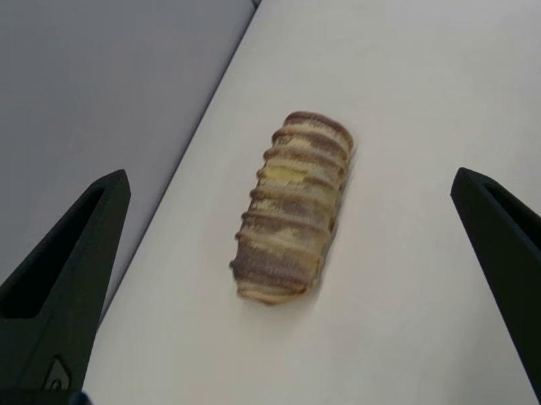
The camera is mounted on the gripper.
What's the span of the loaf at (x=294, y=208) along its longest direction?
Maybe 14.6 cm.
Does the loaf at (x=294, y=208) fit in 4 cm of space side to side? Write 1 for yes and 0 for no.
0
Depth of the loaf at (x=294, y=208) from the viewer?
The camera is 30.4 cm from the loaf at (x=294, y=208).
